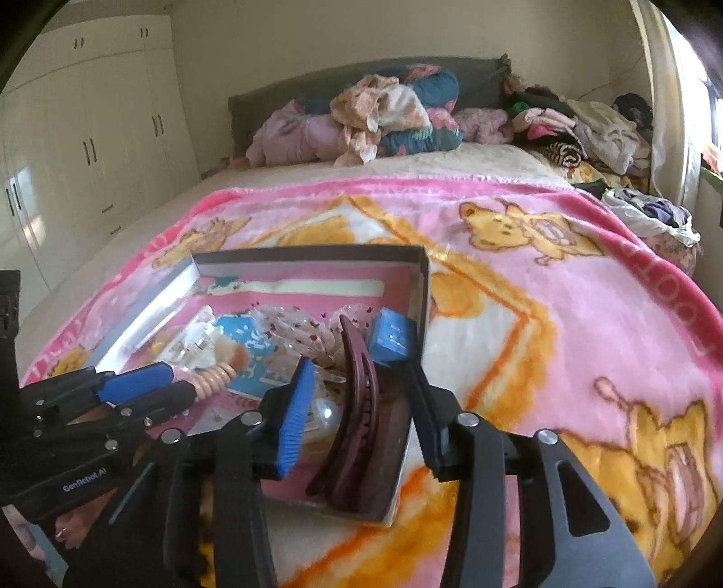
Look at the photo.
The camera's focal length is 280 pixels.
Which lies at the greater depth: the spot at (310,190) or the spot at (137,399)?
I'd go with the spot at (310,190).
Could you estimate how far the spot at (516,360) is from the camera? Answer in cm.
Approximately 17.4 centimeters.
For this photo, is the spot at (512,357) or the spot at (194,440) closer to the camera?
The spot at (194,440) is in front.
